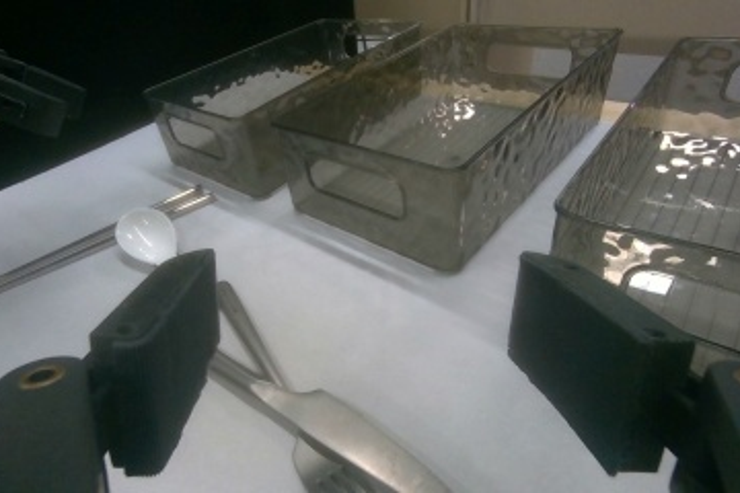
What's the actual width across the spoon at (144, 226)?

My estimate is 46mm.

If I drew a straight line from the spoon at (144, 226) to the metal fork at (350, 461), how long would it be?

Best guess: 246mm.

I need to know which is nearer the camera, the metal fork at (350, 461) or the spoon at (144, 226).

The metal fork is closer to the camera.

